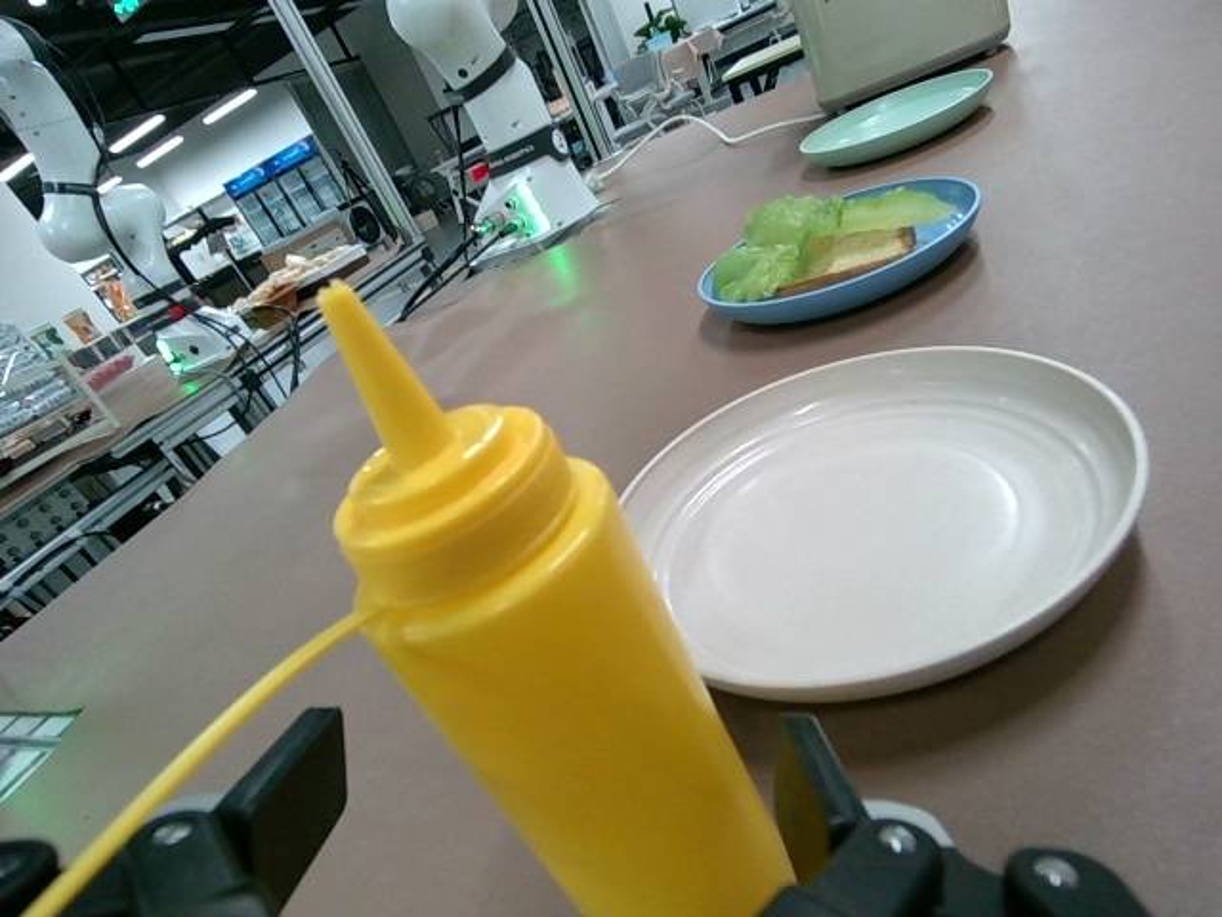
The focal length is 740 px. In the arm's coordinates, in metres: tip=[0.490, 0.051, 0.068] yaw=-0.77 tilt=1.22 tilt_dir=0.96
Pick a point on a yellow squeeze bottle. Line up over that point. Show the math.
Yellow squeeze bottle: pixel (506, 593)
Going straight down, the gripper lands at: (691, 904)
Error right in the picture: about 0.023 m (measured in the arm's xy plane; from this camera angle, the point appears left of the landing spot)
Error up in the picture: about -0.032 m (measured in the arm's xy plane; from this camera angle, the point appears above the landing spot)
Picture right, in the arm's axes = (cos(yaw), sin(yaw)) = (cos(-0.77), sin(-0.77)) = (0.718, -0.696)
Picture up, in the arm's axes = (-sin(yaw), cos(yaw)) = (0.696, 0.718)
Move = error right * picture right + error up * picture up = 0.023 * (0.718, -0.696) + (-0.032) * (0.696, 0.718) = (-0.006, -0.039) m
Target = tip + move = (0.490, 0.051) + (-0.006, -0.039) = (0.484, 0.012) m
Length of the move = sqrt((-0.006)^2 + (-0.039)^2) = 0.039 m
Lined up to begin with (within 0.02 m)? 0.039 >= 0.02, so no
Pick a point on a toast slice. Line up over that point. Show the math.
Toast slice: pixel (860, 253)
Going straight down, the gripper lands at: (691, 904)
Error right in the picture: about 0.169 m
Error up in the picture: about 0.379 m
Picture right, in the arm's axes = (cos(yaw), sin(yaw)) = (cos(-0.77), sin(-0.77)) = (0.718, -0.696)
Picture up, in the arm's axes = (-sin(yaw), cos(yaw)) = (0.696, 0.718)
Move = error right * picture right + error up * picture up = 0.169 * (0.718, -0.696) + 0.379 * (0.696, 0.718) = (0.385, 0.154) m
Target = tip + move = (0.490, 0.051) + (0.385, 0.154) = (0.875, 0.205) m
Length of the move = sqrt(0.385^2 + 0.154^2) = 0.415 m
Lined up to begin with (within 0.02 m)? 0.415 >= 0.02, so no
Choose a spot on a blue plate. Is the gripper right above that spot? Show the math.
Blue plate: pixel (940, 237)
Going straight down, the gripper lands at: (691, 904)
Error right in the picture: about 0.206 m
Error up in the picture: about 0.329 m
Picture right, in the arm's axes = (cos(yaw), sin(yaw)) = (cos(-0.77), sin(-0.77)) = (0.718, -0.696)
Picture up, in the arm's axes = (-sin(yaw), cos(yaw)) = (0.696, 0.718)
Move = error right * picture right + error up * picture up = 0.206 * (0.718, -0.696) + 0.329 * (0.696, 0.718) = (0.377, 0.093) m
Target = tip + move = (0.490, 0.051) + (0.377, 0.093) = (0.867, 0.144) m
Length of the move = sqrt(0.377^2 + 0.093^2) = 0.388 m
Lined up (within 0.02 m)? 0.388 >= 0.02, so no
